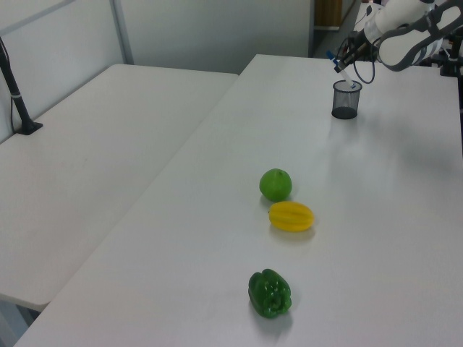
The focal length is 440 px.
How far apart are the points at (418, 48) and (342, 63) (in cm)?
29.9
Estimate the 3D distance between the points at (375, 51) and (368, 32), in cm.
6.9
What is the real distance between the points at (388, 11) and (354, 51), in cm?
16.5
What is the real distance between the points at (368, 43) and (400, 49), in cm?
18.9
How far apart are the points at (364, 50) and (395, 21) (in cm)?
13.6
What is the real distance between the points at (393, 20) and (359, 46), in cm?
14.0
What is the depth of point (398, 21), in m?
1.116
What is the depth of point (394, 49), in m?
1.057
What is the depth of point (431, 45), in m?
1.087
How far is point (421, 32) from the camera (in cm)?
100.5
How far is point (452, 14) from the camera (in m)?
0.945
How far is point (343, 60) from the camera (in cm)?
127.9
